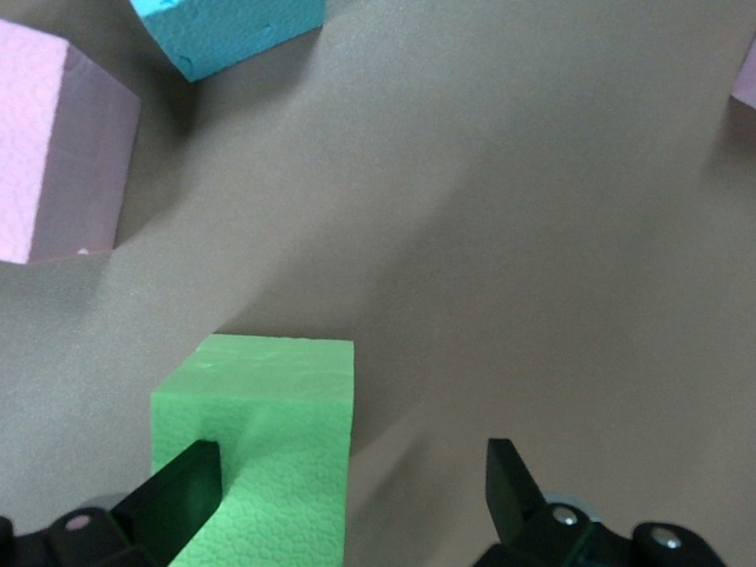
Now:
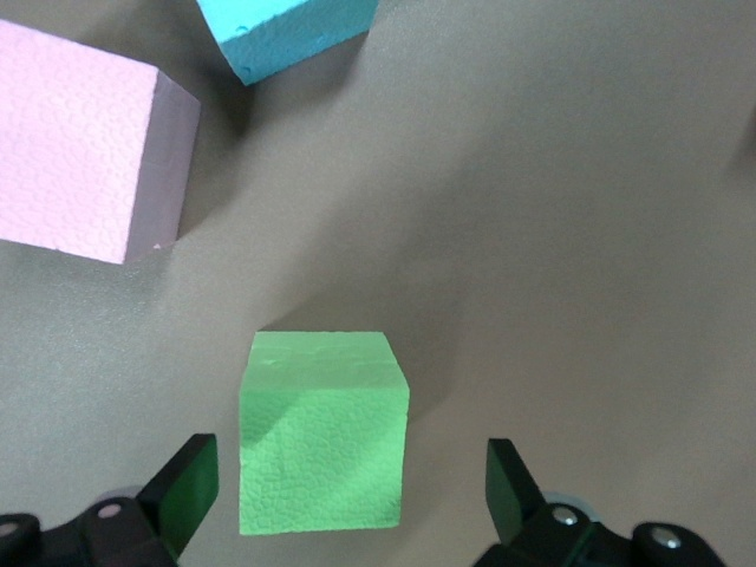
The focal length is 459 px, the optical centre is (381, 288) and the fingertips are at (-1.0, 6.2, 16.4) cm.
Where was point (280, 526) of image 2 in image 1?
[198, 560]
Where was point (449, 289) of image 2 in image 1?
[416, 300]
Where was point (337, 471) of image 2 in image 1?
[265, 499]
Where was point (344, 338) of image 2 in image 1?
[305, 345]
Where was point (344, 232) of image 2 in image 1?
[300, 238]
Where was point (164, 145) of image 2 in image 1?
[87, 136]
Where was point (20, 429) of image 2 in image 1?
out of view
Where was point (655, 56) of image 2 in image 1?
[621, 55]
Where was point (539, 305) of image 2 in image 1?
[514, 315]
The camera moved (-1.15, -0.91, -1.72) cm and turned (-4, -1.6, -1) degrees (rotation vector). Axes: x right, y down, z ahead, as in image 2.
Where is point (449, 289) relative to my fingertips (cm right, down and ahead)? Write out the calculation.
In image 1: (416, 300)
Lens distortion: small
Without the rotation = (416, 300) rotated by (4, 1.6, 1) degrees = (429, 269)
Shift in x = 429 - 449 = -20 px
Pixels from centre = 429 - 381 = 48 px
Depth = (focal length * move right - pixels from centre * move ahead) / shift = (459 * (-1.15) - 48 * (-1.72)) / (-20) = (-527.85 - (-82.56)) / (-20) = -445.29 / (-20) = 22.3 cm
Right of the camera = (x - centre x) * depth / focal length = (449 - 381) * 22.3 / 459 = 3.3 cm
Down from the camera = (y - centre y) * depth / focal length = (289 - 288) * 22.3 / 459 = 0.0 cm
From the fingertips = (right, down, depth) - fingertips = (3.3, 0.0, 22.3) - (-1.0, 6.2, 16.4) = (4.3, -6.2, 5.9) cm
Between the fingers? no
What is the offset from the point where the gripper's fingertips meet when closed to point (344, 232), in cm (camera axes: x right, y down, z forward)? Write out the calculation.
In image 1: (300, 238)
Lens distortion: small
Without the rotation = (300, 238) rotated by (4, 1.6, 1) degrees = (314, 204)
Shift in x = 314 - 344 = -30 px
Pixels from centre = 314 - 381 = -67 px
Depth = (focal length * move right - pixels from centre * move ahead) / shift = (459 * (-1.15) - (-67) * (-1.72)) / (-30) = (-527.85 - 115.24) / (-30) = -643.09 / (-30) = 21.4 cm
Right of the camera = (x - centre x) * depth / focal length = (344 - 381) * 21.4 / 459 = -1.7 cm
Down from the camera = (y - centre y) * depth / focal length = (232 - 288) * 21.4 / 459 = -2.6 cm
From the fingertips = (right, down, depth) - fingertips = (-1.7, -2.6, 21.4) - (-1.0, 6.2, 16.4) = (-0.7, -8.8, 5.0) cm
Between the fingers? no
